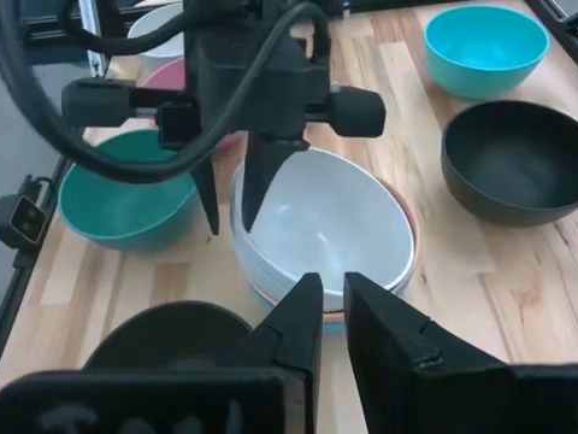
Prompt: With sorted(objs, key=lambda o: o.x), would the black bowl at x=524, y=156 appear after or before a detection at the image's centre column?
Response: after

Prompt: Splitting the image down the middle and listing items per half, on which half's list, right or left, does the black bowl at x=524, y=156 not appear?
Response: left

Prompt: Which half of the photo, left or right, would you crop off to keep the part of the cyan bowl at x=133, y=217?
Response: right

